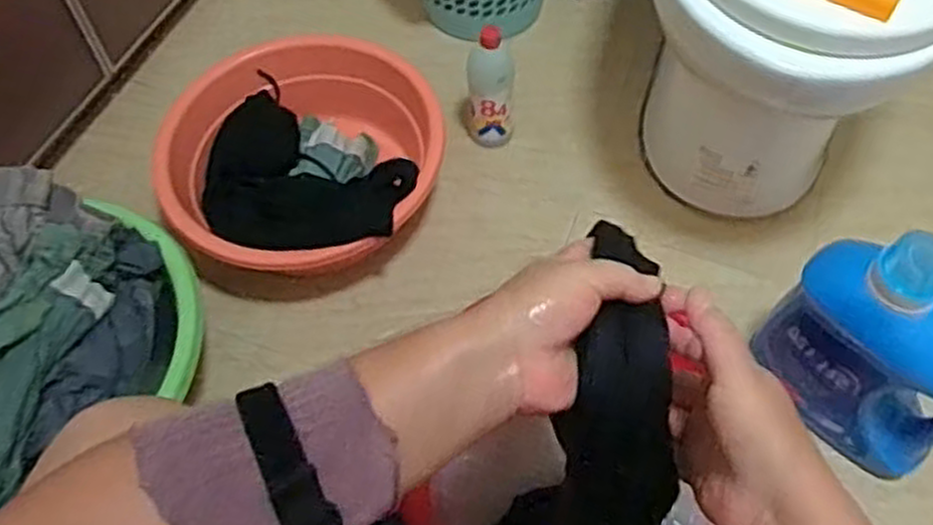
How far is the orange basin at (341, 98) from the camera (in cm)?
101.2
